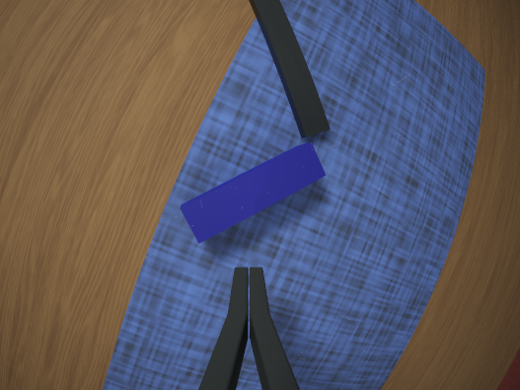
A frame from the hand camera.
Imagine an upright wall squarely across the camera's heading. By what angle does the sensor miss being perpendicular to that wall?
15 degrees.
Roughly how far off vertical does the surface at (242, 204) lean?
90 degrees.
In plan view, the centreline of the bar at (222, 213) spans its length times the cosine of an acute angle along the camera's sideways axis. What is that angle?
26 degrees.
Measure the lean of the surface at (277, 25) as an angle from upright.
90 degrees.
